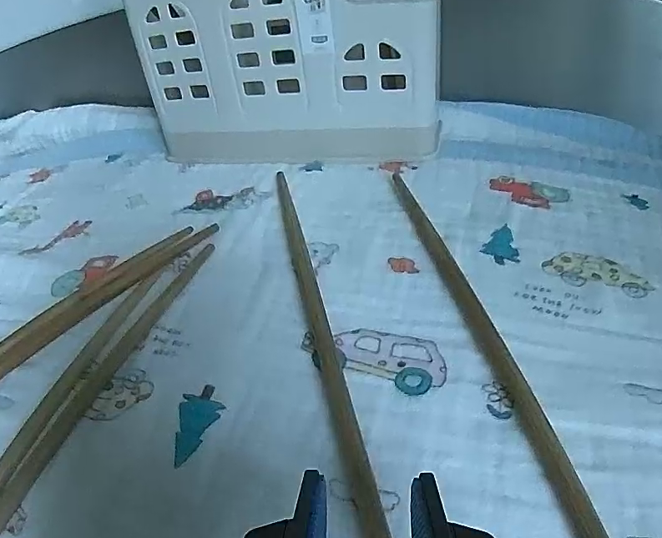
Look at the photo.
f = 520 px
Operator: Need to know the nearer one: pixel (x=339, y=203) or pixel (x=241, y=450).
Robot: pixel (x=241, y=450)
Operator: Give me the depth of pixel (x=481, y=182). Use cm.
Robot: about 28.6 centimeters
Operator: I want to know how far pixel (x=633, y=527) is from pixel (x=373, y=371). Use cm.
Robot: about 10.5 centimeters
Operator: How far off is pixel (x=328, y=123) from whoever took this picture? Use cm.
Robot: about 30.7 centimeters
